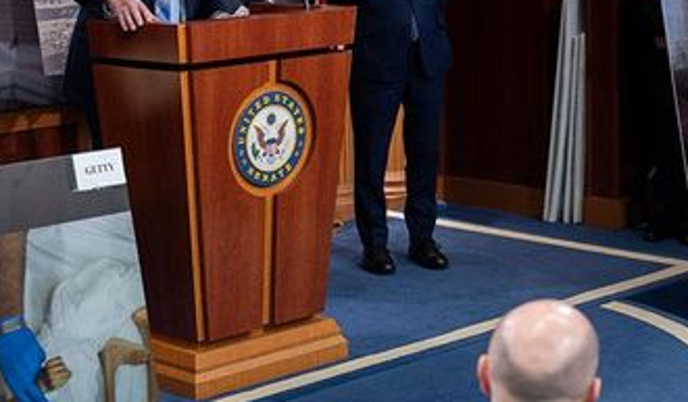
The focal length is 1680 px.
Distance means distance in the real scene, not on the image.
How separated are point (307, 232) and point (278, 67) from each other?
52 centimetres

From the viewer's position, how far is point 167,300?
4.71 m

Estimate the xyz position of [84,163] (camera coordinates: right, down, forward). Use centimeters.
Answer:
(-50, -7, 320)

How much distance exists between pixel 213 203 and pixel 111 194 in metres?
1.29

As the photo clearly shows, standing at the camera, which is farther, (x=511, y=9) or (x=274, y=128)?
(x=511, y=9)

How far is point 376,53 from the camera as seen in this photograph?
619cm

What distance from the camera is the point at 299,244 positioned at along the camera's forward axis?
15.8 ft

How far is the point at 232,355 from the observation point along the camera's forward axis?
4.73 meters

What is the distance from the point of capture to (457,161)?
26.8 feet

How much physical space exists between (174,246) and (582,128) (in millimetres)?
3371

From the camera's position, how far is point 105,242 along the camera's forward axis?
323 centimetres

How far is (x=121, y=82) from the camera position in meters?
4.56

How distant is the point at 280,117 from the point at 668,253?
2725mm

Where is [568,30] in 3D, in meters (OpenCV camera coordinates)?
(0.99, -0.76, 7.49)

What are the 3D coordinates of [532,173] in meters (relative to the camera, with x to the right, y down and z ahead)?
(0.87, -0.13, 7.80)

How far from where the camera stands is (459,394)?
4.70m

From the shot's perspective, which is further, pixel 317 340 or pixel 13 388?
pixel 317 340

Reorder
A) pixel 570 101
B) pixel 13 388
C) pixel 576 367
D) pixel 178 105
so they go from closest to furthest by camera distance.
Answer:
pixel 576 367, pixel 13 388, pixel 178 105, pixel 570 101

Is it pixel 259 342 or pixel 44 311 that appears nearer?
pixel 44 311

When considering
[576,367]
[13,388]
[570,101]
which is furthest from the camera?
[570,101]

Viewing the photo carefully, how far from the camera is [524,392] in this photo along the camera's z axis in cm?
206

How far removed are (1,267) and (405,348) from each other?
2.27m

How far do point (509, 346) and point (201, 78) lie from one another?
244 centimetres
